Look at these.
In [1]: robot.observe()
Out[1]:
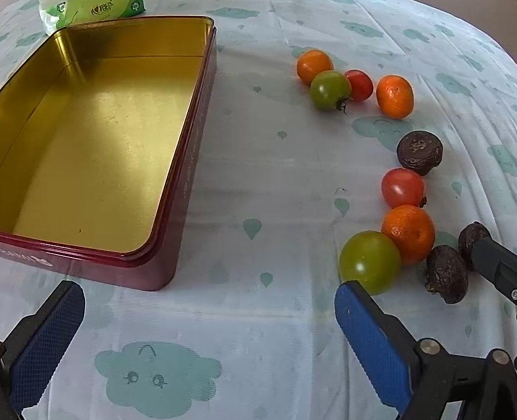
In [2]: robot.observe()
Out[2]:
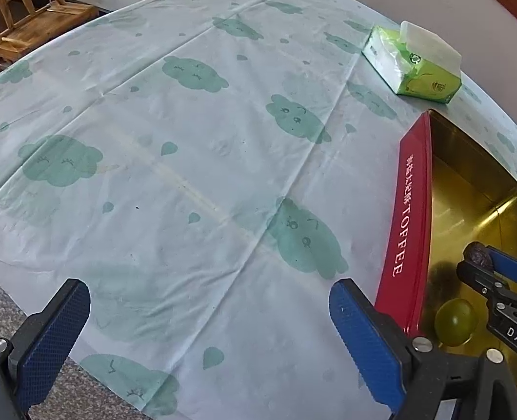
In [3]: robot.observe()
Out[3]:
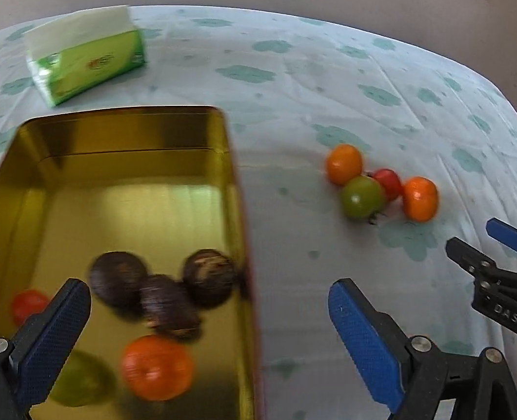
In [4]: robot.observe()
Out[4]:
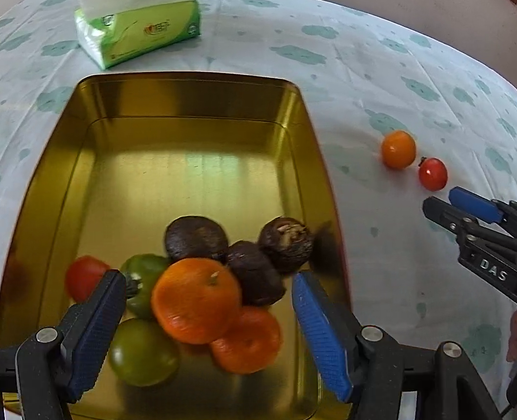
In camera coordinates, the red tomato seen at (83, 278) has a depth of 14 cm.
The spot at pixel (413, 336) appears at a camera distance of 19 cm.
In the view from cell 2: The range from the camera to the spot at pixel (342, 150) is 26 cm.
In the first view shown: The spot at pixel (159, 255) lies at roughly 13 cm from the camera.
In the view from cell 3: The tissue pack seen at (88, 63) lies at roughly 26 cm from the camera.
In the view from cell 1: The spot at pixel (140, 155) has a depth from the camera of 21 cm.
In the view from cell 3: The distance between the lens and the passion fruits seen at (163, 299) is 15 cm.
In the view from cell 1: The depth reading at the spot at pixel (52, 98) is 23 cm.
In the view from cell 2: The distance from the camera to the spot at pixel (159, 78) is 24 cm.
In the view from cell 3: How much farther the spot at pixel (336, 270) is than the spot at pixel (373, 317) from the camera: 13 cm.
